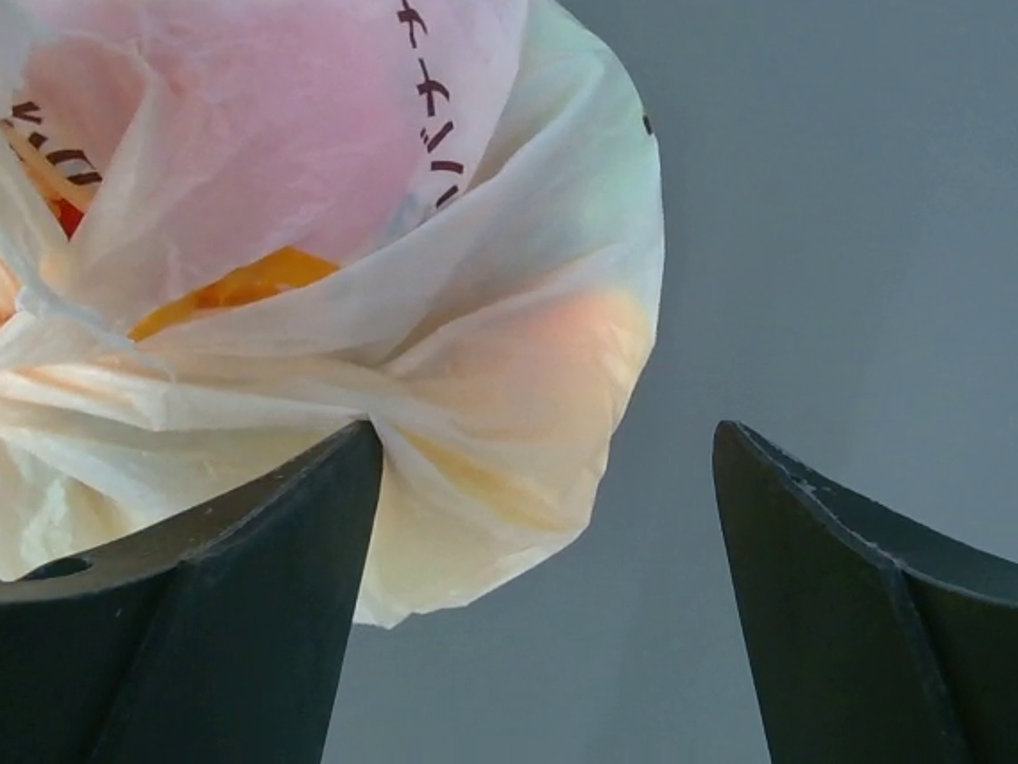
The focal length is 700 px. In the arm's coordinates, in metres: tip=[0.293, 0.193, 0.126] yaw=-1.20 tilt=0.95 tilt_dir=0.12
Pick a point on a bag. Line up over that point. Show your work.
Bag: at (322, 178)
Going straight down, the gripper lands at: (521, 427)
Offset right in the image ≈ -0.045 m
Offset up in the image ≈ 0.054 m
Image right, in the arm's axes = (cos(yaw), sin(yaw)) = (cos(-1.20), sin(-1.20)) = (0.362, -0.932)
Image up, in the arm's axes = (-sin(yaw), cos(yaw)) = (0.932, 0.362)
Move = offset right · image right + offset up · image up = -0.045 · (0.362, -0.932) + 0.054 · (0.932, 0.362) = (0.034, 0.061) m
Goal = tip + move = (0.293, 0.193) + (0.034, 0.061) = (0.327, 0.254) m
Length of the move = √(0.034² + 0.061²) = 0.070 m
Lined up before the move (within 0.02 m)? 0.070 ≥ 0.02, so no
